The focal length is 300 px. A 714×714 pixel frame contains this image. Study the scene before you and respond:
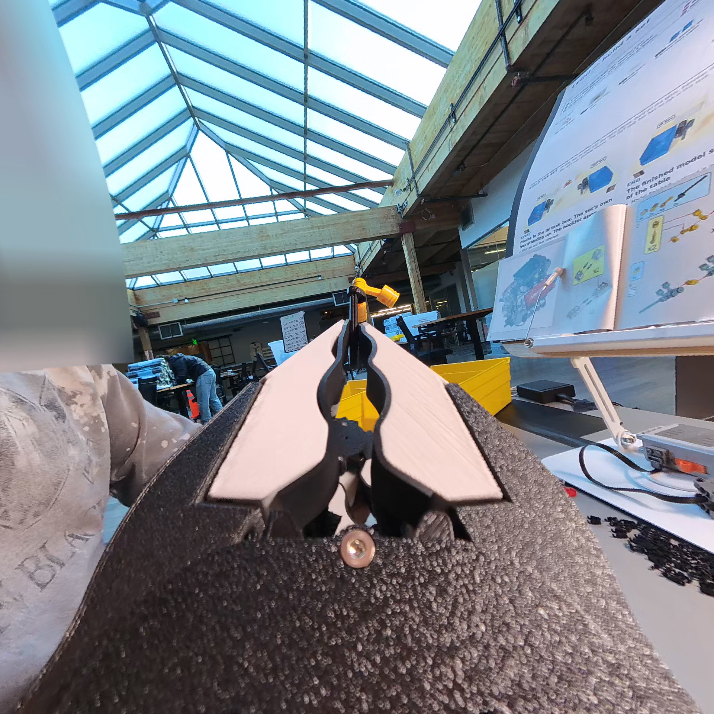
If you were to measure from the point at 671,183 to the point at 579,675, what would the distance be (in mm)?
382

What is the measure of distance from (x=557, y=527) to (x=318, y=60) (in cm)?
582.5

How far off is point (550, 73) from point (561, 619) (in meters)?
4.84

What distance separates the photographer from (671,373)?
263.2cm

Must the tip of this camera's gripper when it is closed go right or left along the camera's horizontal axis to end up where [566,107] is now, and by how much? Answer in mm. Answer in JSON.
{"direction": "right", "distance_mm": 309}

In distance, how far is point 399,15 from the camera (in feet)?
11.41

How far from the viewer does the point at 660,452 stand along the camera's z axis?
30.2 centimetres

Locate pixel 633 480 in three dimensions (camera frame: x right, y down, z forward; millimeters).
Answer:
(286, 128, 310)

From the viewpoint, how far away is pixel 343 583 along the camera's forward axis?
0.05 meters

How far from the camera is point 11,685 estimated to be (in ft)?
0.62

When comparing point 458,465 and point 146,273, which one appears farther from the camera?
point 146,273

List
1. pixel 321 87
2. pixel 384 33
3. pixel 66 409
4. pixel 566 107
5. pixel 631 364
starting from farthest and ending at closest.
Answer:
pixel 321 87 → pixel 384 33 → pixel 631 364 → pixel 566 107 → pixel 66 409

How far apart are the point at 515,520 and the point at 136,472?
0.49m

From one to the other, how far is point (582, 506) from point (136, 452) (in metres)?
0.53

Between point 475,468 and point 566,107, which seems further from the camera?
point 566,107

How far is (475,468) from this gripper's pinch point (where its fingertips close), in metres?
0.10

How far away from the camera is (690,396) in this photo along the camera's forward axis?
165.2 cm

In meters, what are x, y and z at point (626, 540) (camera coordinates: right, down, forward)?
(0.223, 0.152, 0.248)

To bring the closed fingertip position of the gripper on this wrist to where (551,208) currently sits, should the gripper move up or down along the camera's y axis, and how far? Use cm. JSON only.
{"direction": "up", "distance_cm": 17.7}

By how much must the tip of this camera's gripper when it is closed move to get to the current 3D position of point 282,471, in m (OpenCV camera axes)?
(-0.017, 0.041, -0.084)

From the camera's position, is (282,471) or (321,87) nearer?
(282,471)

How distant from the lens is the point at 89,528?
293mm

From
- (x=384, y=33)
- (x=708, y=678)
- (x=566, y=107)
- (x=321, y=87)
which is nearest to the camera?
(x=708, y=678)

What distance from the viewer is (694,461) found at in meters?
0.28

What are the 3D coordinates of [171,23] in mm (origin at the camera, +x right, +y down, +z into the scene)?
(-2383, -4298, 3858)

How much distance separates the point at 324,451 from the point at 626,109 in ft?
1.61

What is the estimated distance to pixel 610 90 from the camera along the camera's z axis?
1.200 feet
